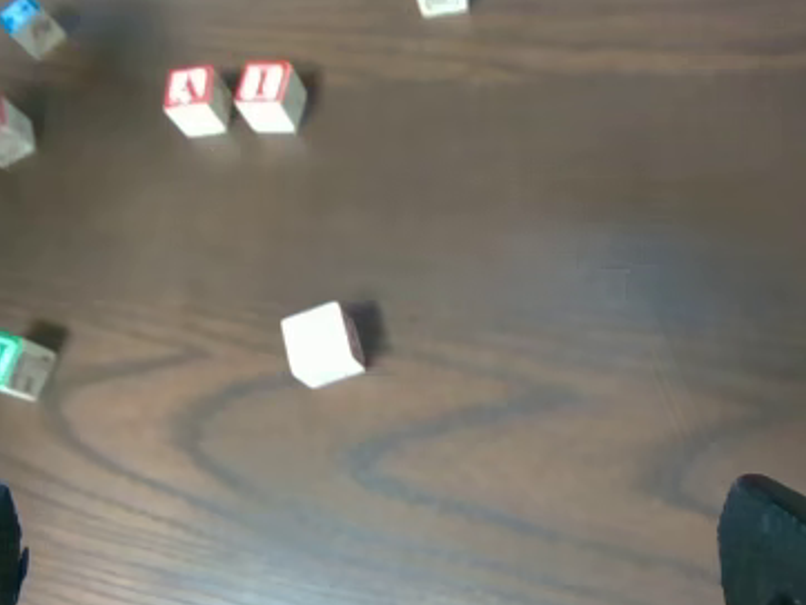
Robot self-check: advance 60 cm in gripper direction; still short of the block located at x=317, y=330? No
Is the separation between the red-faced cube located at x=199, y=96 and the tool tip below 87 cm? Yes
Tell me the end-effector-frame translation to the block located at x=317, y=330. 22 mm left, then 103 mm down, then 238 mm forward
